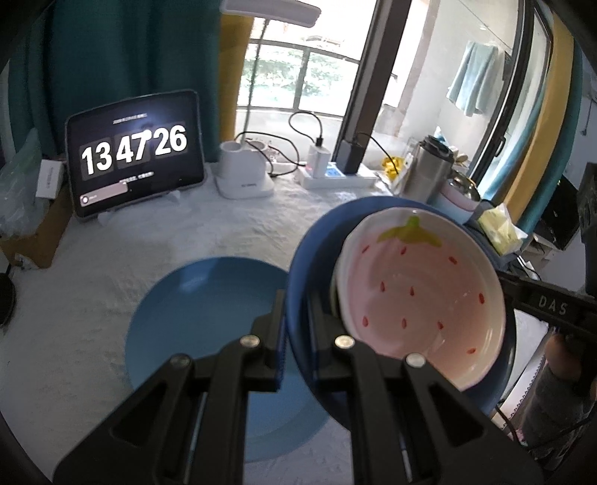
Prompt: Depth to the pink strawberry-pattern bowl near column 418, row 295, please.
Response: 15.4 centimetres

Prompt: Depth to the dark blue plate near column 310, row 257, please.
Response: 12.4 centimetres

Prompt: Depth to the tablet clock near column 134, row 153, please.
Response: 28.0 centimetres

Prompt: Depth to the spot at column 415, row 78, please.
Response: 161.8 centimetres

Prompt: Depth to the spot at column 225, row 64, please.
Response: 28.7 centimetres

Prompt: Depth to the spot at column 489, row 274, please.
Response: 11.9 centimetres

